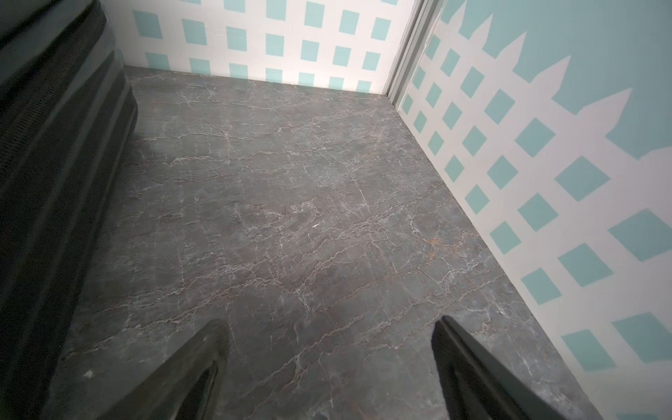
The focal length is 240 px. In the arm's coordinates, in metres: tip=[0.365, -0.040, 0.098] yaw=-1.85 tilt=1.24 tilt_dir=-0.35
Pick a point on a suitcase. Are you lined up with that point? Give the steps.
Suitcase: at (68, 107)
Spot straight below the gripper: (305, 381)
Offset right in the image ≈ -0.172 m
Offset up in the image ≈ 0.112 m
Image right, in the arm's axes = (cos(yaw), sin(yaw)) = (cos(-1.85), sin(-1.85)) = (-0.276, -0.961)
Image up, in the arm's axes = (-sin(yaw), cos(yaw)) = (0.961, -0.276)
Move = offset right * image right + offset up * image up = -0.172 * (-0.276, -0.961) + 0.112 * (0.961, -0.276) = (0.155, 0.134) m
Goal = tip + move = (0.365, -0.040) + (0.155, 0.134) = (0.520, 0.094) m
Length of the move = sqrt(0.155^2 + 0.134^2) = 0.205 m
Lined up (within 0.02 m)? 0.205 >= 0.02, so no
